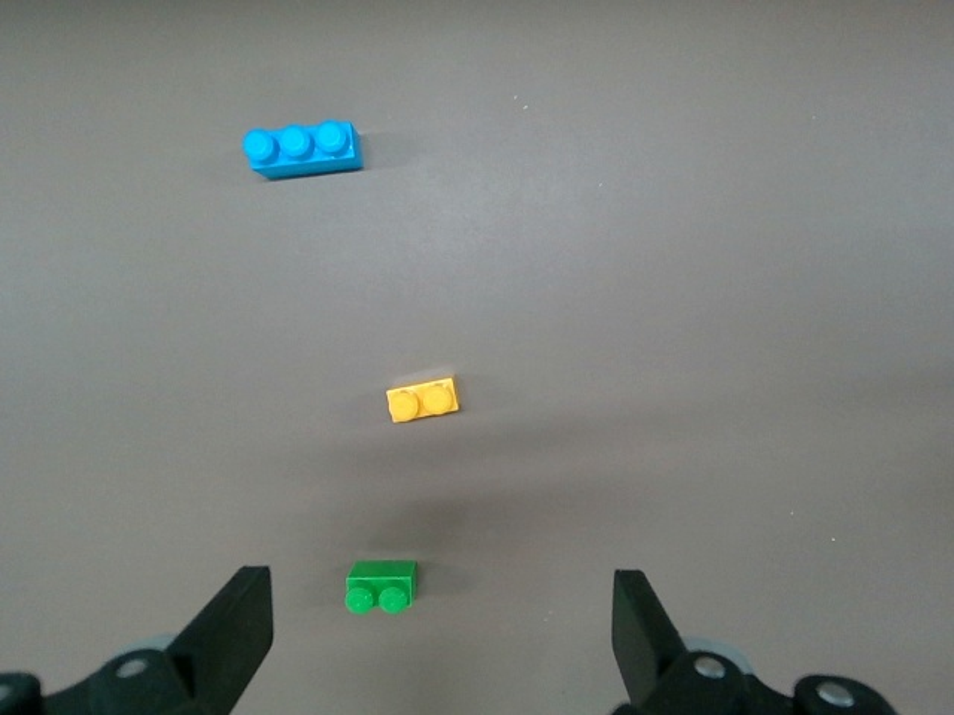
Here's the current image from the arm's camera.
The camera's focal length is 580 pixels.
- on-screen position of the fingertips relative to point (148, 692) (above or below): above
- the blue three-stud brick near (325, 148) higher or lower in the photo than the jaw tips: higher
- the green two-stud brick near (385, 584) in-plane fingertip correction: left 8.4 centimeters and down 18.7 centimeters
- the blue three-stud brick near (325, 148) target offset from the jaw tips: left 12.7 centimeters, up 22.1 centimeters and forward 36.0 centimeters
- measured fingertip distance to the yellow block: 37.3 centimeters
